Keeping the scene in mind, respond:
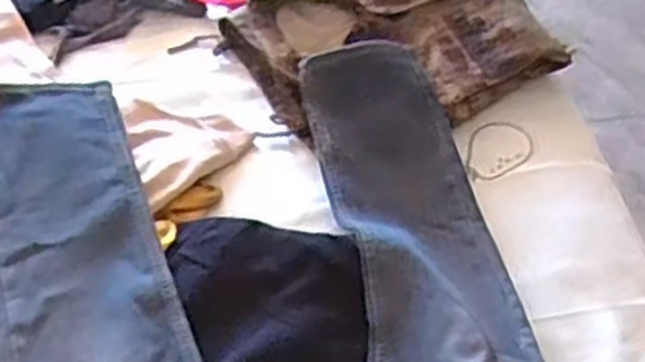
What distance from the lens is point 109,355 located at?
0.871 meters

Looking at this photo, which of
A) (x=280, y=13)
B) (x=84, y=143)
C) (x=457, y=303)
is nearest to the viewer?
(x=457, y=303)

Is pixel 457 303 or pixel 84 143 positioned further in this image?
pixel 84 143

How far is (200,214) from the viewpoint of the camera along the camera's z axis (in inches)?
41.73

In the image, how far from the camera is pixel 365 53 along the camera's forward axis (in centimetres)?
115.6

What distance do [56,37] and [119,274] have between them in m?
0.448

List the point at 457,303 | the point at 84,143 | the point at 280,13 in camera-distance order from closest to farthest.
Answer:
the point at 457,303, the point at 84,143, the point at 280,13

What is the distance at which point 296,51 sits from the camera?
47.64 inches

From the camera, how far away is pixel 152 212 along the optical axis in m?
1.018

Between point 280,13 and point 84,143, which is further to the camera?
point 280,13

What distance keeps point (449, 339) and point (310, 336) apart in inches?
5.80

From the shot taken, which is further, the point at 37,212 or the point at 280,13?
the point at 280,13

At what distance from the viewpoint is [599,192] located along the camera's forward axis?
112.5 cm

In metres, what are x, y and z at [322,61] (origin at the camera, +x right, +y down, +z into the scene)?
(0.001, -0.152, 1.149)

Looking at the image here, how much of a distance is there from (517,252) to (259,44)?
439 mm

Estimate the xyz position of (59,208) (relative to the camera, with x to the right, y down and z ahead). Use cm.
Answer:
(-29.1, 3.1, 100.3)

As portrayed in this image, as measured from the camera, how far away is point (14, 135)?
1062 millimetres

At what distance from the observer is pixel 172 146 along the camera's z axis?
3.563ft

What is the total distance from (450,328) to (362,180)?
0.245 meters

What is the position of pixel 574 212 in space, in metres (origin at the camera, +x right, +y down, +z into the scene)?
(0.312, 0.039, 1.093)

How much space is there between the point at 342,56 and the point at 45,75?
384 mm

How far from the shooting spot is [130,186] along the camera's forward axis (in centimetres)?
102.2

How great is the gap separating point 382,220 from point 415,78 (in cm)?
22.6
